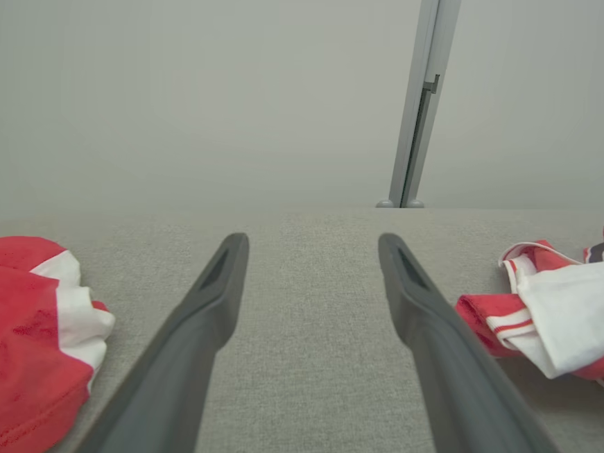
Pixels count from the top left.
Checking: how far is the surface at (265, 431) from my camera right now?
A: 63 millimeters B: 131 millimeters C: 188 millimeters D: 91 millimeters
C: 188 millimeters

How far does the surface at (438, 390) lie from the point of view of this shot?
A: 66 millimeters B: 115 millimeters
A: 66 millimeters

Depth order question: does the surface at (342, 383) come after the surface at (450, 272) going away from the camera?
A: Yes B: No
B: No

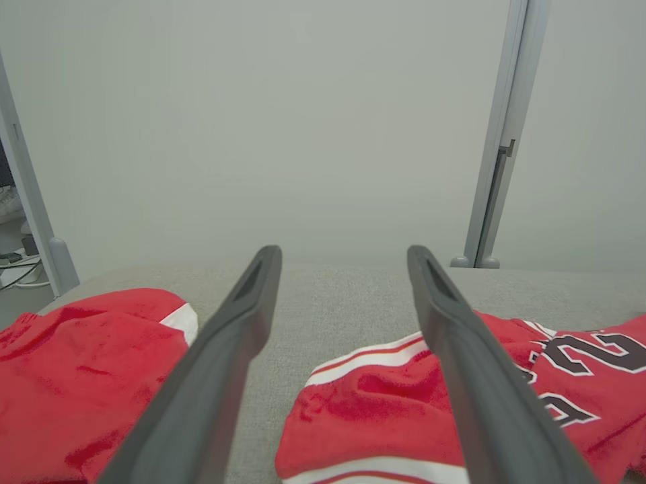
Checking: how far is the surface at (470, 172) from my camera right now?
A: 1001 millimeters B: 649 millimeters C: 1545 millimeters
B: 649 millimeters

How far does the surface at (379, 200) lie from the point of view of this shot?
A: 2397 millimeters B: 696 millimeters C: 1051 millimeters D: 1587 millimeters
B: 696 millimeters

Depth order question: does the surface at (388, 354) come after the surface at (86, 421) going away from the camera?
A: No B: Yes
B: Yes

